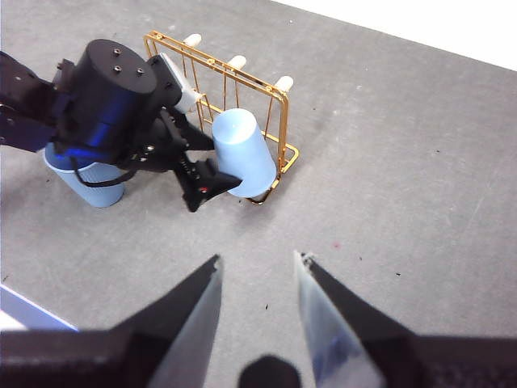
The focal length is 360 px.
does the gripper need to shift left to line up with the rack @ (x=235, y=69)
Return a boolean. true
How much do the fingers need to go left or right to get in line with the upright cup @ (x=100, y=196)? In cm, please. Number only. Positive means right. -22.9
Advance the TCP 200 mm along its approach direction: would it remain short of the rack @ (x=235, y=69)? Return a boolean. true
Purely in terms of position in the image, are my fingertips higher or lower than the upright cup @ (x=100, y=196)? lower
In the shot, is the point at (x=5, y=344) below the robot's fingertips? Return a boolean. true
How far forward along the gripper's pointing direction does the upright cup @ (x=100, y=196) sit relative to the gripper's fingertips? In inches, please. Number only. 14.2
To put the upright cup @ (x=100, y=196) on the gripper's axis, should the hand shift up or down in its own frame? down
